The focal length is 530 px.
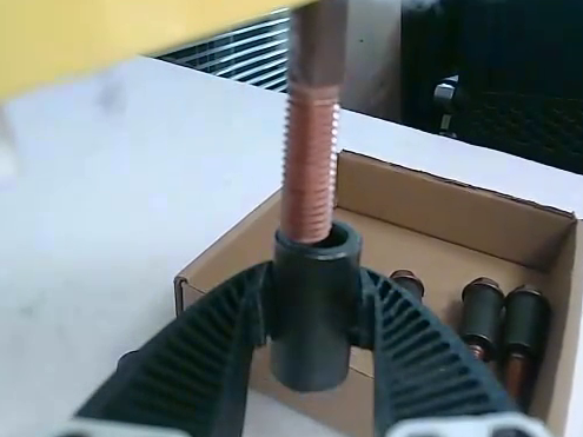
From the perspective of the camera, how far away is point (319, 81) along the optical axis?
96mm

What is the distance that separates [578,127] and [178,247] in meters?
0.60

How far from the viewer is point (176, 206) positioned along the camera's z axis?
1.140ft

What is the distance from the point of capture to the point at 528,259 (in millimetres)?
297

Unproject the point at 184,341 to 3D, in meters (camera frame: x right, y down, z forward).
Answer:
(-0.020, 0.022, 0.101)

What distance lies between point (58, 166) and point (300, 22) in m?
0.34

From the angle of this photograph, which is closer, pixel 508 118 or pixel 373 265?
pixel 373 265

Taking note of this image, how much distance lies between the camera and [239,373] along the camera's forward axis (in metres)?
0.10

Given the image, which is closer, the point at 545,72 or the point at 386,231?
the point at 386,231

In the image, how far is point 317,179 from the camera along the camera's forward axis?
104 mm

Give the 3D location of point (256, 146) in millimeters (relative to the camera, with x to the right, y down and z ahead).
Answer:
(-28, -57, 419)

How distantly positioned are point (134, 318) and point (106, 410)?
188mm

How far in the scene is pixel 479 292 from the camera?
253 mm

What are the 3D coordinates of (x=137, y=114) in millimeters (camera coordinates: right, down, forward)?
(-131, -89, 461)

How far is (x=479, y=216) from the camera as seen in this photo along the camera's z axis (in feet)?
0.98

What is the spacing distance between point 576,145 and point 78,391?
2.255 feet

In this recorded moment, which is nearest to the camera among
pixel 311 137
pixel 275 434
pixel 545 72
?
pixel 311 137

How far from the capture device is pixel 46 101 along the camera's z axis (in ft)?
1.56

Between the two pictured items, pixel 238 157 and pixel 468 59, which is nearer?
pixel 238 157

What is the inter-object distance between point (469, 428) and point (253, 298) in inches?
2.03

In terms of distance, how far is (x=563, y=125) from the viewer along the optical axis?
69.3 centimetres

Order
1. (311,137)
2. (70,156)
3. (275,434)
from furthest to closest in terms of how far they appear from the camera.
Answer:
(70,156)
(275,434)
(311,137)

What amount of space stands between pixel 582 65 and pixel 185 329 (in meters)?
0.70
